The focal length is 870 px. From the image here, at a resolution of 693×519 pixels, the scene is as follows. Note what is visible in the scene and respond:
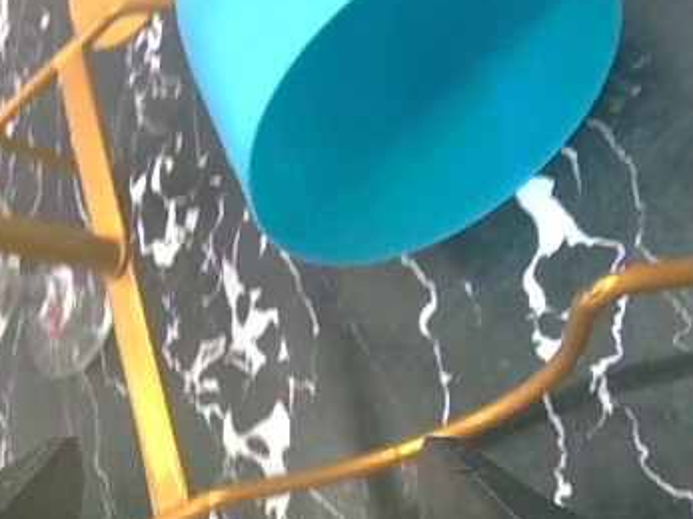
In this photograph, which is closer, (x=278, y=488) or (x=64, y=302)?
(x=278, y=488)

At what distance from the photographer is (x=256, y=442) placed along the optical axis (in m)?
0.249

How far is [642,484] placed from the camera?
0.181 m

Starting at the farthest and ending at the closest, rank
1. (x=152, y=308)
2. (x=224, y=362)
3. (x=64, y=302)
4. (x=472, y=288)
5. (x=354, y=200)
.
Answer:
1. (x=64, y=302)
2. (x=152, y=308)
3. (x=224, y=362)
4. (x=472, y=288)
5. (x=354, y=200)

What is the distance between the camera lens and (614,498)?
0.184 m

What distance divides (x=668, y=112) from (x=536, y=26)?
0.037 metres

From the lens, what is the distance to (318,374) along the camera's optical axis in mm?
240

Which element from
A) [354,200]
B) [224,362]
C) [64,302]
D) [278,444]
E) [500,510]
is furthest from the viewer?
[64,302]

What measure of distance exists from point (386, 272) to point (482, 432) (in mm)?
52

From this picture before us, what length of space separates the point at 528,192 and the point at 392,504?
0.083 meters

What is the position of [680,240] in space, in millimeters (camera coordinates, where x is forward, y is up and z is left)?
(188, 3, -68)

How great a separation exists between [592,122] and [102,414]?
189 mm

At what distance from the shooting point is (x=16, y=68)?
0.385 meters

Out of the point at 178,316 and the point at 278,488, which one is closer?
the point at 278,488

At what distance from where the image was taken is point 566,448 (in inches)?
7.58

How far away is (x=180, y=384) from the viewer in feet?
0.901

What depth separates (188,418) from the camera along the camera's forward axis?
269 mm

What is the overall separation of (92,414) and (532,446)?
0.556 feet

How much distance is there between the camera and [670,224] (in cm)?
19.0

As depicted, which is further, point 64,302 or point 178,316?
point 64,302

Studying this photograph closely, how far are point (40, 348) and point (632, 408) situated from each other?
8.96 inches

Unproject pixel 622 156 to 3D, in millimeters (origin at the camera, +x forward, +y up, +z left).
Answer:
(200, 22, -60)

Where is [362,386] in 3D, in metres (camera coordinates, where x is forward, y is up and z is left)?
(0.230, -0.034, -0.004)
